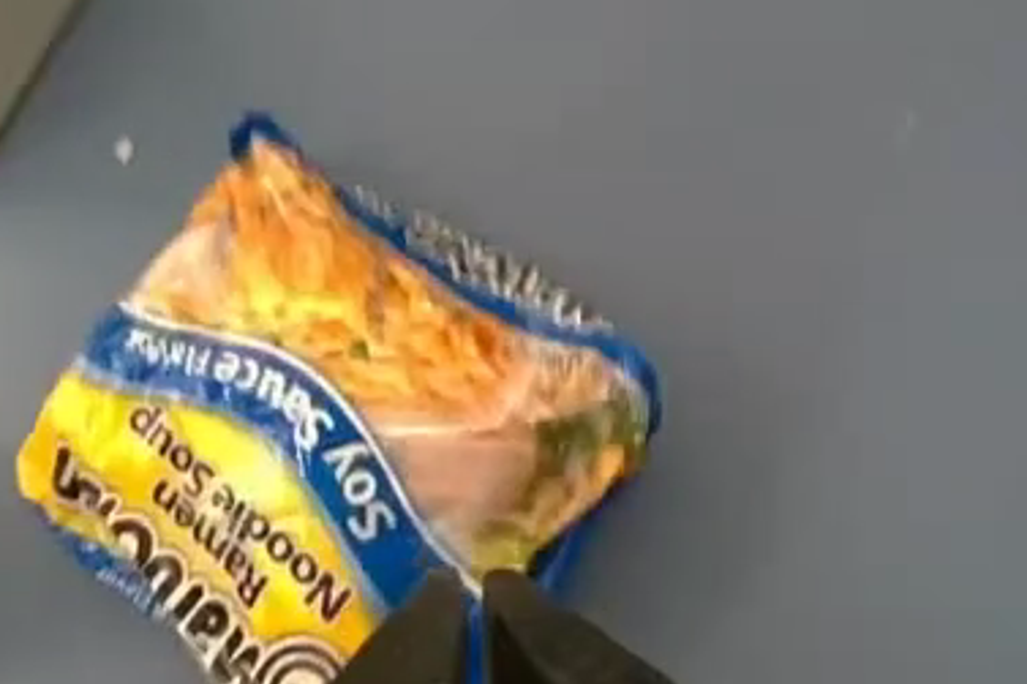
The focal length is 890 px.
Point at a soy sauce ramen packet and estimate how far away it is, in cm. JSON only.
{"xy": [350, 407], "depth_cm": 16.9}
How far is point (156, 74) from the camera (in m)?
0.26
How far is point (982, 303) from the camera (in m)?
0.17
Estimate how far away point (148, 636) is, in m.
0.22
